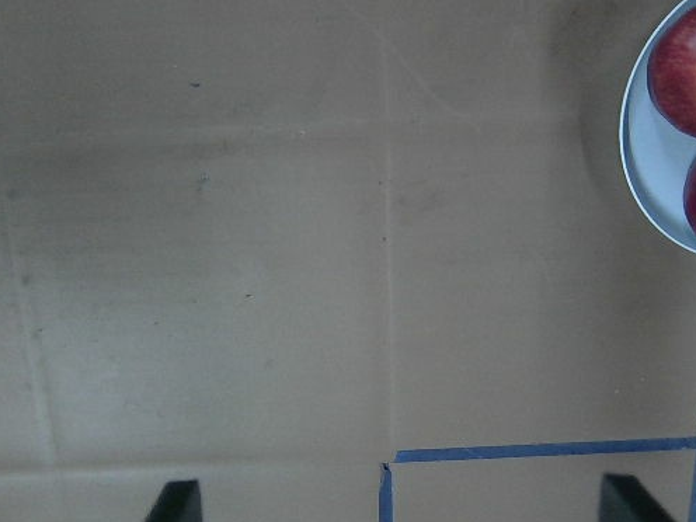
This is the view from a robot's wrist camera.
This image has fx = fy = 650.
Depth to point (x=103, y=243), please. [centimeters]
43.2
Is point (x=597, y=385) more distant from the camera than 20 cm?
Yep.
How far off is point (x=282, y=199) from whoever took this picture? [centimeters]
42.7
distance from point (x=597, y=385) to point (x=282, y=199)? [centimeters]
26.0
